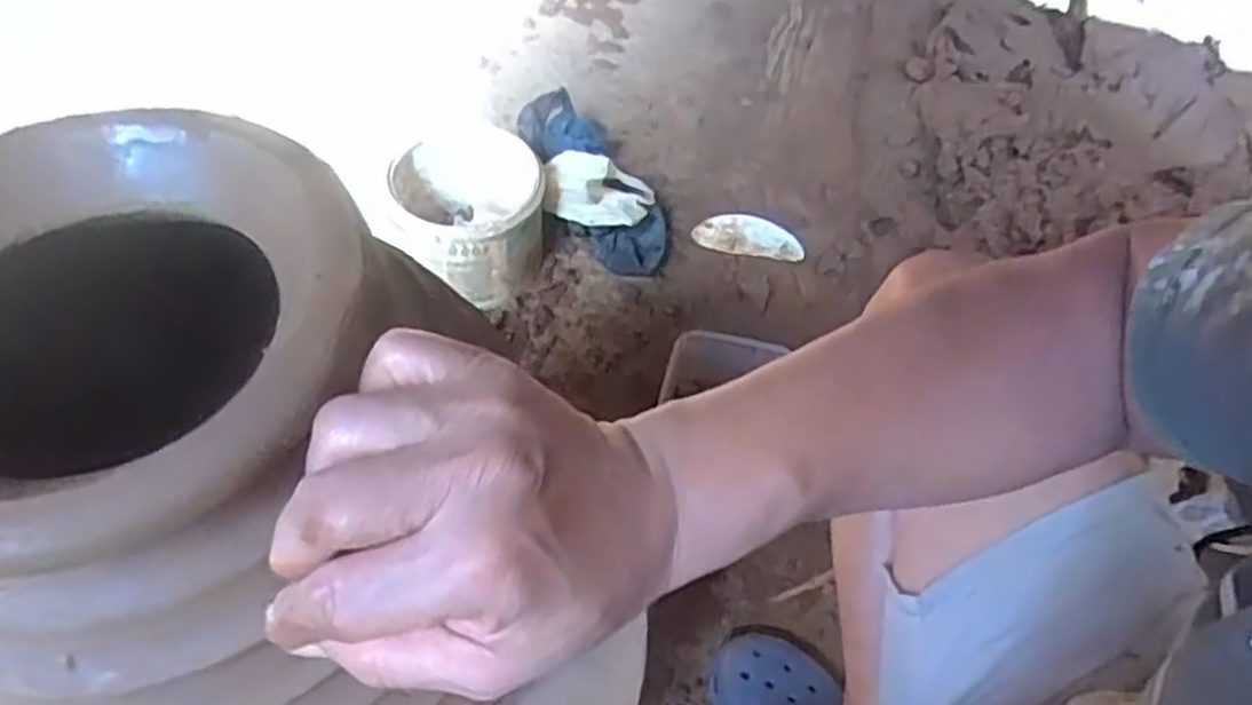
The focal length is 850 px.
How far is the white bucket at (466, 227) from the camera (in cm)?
100.9
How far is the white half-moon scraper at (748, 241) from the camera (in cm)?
110.1
